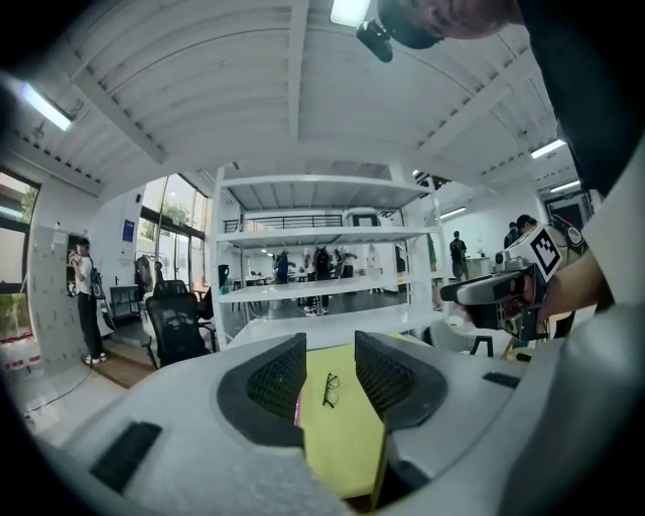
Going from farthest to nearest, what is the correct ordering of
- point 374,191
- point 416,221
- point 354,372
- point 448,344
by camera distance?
point 416,221
point 374,191
point 448,344
point 354,372

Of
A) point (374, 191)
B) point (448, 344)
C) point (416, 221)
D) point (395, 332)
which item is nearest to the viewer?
point (448, 344)

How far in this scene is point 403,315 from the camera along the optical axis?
1401 mm

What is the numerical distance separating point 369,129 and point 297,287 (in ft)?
6.864

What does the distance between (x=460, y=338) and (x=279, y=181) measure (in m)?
1.635

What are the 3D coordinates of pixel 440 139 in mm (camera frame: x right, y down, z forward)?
(1537, -1621, 1459)

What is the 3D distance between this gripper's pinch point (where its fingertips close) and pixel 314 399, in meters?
0.455

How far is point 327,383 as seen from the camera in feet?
1.410

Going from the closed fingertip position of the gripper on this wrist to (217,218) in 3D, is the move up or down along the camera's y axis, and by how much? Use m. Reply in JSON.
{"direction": "up", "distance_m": 0.338}

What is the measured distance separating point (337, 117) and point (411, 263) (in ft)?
6.516

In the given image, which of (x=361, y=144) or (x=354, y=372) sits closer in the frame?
(x=354, y=372)

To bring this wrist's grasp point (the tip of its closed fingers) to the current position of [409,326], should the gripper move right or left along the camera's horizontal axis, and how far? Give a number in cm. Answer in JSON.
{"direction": "right", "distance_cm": 69.0}

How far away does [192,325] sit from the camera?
3.644 ft

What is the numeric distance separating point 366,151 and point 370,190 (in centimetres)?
89.6

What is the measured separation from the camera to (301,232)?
3.337 ft

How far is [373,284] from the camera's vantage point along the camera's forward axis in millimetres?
1091

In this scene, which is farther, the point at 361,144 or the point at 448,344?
the point at 361,144

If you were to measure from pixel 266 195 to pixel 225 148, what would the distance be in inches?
46.68

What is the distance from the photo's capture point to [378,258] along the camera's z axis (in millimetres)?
4575

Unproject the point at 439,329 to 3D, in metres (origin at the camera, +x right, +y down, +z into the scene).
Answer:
(0.656, 0.412, 0.726)

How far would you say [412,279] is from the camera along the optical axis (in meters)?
1.155

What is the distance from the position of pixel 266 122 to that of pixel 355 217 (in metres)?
1.522

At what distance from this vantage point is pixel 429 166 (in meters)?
1.921

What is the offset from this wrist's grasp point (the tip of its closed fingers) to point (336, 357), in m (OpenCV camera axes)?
(0.030, 0.384, 0.495)

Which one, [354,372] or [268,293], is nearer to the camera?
[354,372]

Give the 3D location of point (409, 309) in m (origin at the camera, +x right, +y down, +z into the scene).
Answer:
(0.937, 0.586, 1.571)

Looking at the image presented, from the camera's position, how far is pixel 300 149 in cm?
164.2
